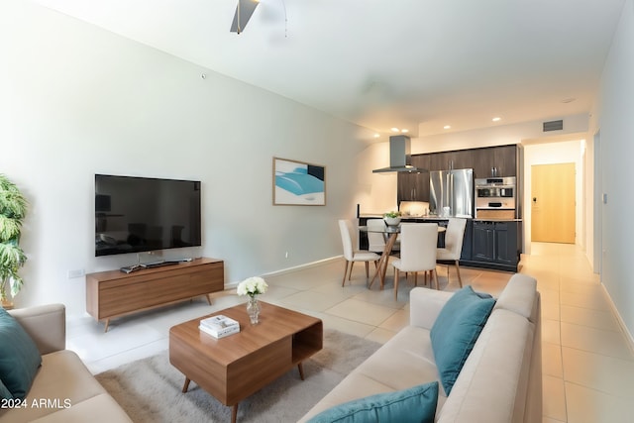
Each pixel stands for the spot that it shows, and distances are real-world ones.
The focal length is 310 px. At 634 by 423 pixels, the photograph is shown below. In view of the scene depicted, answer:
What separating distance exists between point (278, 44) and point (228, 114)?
1.33 metres

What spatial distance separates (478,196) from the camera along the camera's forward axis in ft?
23.0

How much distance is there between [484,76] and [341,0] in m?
2.69

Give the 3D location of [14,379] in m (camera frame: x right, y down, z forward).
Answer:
(-1.23, 0.68, 1.26)

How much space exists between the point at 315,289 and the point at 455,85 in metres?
3.71

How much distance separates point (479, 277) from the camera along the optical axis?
5.16 meters

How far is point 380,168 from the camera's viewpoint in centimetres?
748

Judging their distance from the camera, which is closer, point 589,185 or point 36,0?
point 36,0

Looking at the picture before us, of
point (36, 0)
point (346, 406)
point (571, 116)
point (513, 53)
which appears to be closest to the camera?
point (346, 406)

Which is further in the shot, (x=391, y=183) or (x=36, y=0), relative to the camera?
(x=391, y=183)

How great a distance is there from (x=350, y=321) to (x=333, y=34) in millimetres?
3058

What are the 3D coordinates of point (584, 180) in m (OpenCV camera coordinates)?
(6.35, -0.73, 7.33)

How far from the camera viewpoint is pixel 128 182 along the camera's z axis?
130 inches

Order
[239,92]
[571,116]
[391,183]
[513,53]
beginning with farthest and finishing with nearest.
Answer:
[391,183]
[571,116]
[239,92]
[513,53]

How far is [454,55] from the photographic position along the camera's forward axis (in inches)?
149

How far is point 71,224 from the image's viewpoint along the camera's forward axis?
122 inches

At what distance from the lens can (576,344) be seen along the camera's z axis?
2.66 m

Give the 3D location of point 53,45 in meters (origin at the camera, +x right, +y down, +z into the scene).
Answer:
(-2.52, -1.60, 2.97)

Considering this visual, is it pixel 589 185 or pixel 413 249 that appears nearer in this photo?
pixel 413 249

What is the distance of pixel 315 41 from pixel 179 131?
198 cm

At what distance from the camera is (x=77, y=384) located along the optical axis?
1.40 metres

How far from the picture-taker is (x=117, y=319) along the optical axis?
3.29m

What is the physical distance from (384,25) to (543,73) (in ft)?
8.87
